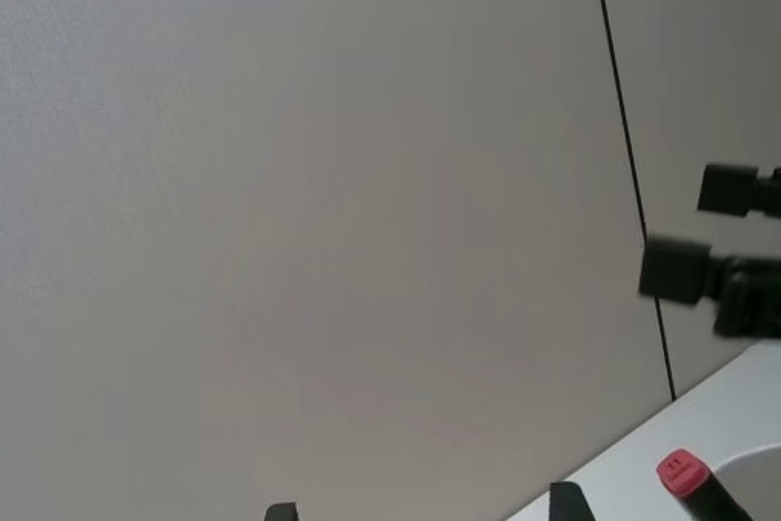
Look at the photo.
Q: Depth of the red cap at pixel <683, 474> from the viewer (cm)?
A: 18.9cm
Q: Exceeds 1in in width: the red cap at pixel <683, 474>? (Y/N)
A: N
